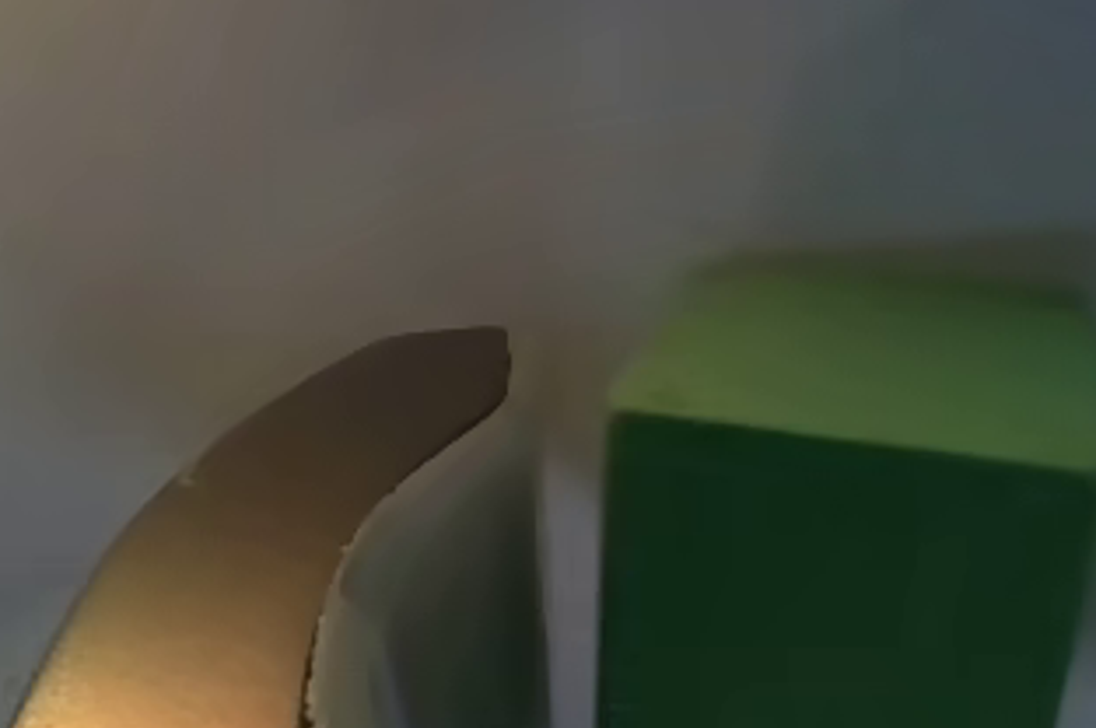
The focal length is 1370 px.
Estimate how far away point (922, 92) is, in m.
0.129
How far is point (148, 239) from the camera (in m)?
0.164
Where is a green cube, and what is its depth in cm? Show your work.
Position in the image: (859, 463)
Edge pixels: (607, 503), (1082, 591)
Apparent size = sqrt((1082 - 607)^2 + (591 - 503)^2) = 483 px
Actual size ≈ 3.6 cm
Depth = focal length * actual size / apparent size = 1370 * 3.6 / 483 = 10.2 cm
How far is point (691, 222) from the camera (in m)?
0.142
